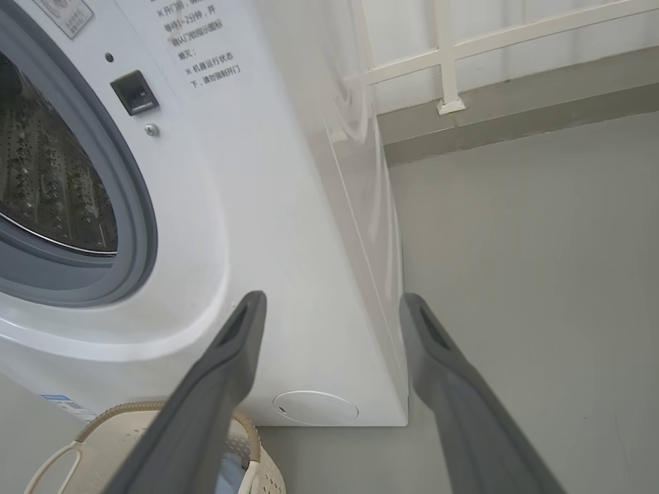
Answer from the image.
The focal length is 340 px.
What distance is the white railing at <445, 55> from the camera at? Estimated at 0.830 meters.
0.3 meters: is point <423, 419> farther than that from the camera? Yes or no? yes
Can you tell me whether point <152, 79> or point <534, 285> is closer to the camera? That would be point <152, 79>.
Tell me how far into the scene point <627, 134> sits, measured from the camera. Maybe 0.756 meters.
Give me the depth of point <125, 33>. I'd say 0.169 meters.
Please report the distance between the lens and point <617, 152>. Estimated at 0.717 meters.
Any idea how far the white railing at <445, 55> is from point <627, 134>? Roughly 0.449 meters in a straight line.
